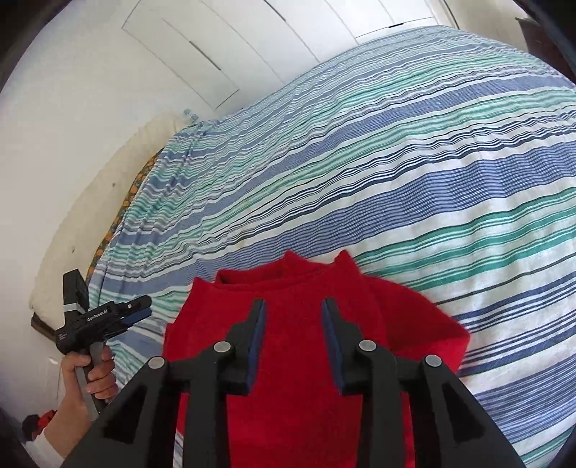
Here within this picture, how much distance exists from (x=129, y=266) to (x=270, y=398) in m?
0.806

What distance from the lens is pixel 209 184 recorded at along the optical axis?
2.284 feet

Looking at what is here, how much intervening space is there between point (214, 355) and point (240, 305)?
7.49 inches

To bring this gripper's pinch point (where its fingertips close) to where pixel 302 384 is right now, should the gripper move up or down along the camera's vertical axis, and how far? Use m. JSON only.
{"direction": "down", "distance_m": 0.076}

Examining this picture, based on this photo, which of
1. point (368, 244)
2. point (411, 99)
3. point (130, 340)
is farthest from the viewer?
point (130, 340)

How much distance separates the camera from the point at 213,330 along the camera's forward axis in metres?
0.259

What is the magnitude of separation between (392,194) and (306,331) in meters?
0.161

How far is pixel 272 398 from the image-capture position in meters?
0.158

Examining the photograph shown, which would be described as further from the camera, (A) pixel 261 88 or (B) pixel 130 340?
(A) pixel 261 88

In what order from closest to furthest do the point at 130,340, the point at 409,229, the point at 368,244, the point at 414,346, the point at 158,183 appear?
the point at 414,346 < the point at 409,229 < the point at 368,244 < the point at 130,340 < the point at 158,183

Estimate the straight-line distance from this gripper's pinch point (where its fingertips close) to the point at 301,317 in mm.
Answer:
75

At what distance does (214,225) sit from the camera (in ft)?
1.547

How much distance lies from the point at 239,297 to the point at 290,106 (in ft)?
2.351

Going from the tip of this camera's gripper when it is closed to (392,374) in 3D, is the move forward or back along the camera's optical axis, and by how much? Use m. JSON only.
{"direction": "back", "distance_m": 0.069}

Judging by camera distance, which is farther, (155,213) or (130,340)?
(155,213)

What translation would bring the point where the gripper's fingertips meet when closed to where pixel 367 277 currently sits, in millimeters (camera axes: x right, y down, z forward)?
(62, -11, 47)

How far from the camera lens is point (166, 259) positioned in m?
0.561

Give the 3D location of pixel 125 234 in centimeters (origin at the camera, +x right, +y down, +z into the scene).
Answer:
(-71.7, -5.3, 76.0)

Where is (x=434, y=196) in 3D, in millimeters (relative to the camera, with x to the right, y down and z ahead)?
(136, -48, 175)

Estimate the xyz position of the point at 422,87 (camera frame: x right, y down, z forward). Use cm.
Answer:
(24.9, -30.3, 28.5)

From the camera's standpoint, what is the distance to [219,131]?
1.134m

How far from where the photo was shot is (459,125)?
0.193 meters

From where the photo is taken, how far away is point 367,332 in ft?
0.485

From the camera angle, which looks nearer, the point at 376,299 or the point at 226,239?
the point at 376,299

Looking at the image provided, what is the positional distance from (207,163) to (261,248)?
2.609ft

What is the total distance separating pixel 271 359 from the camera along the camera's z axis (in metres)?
0.186

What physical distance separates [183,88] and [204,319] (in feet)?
8.051
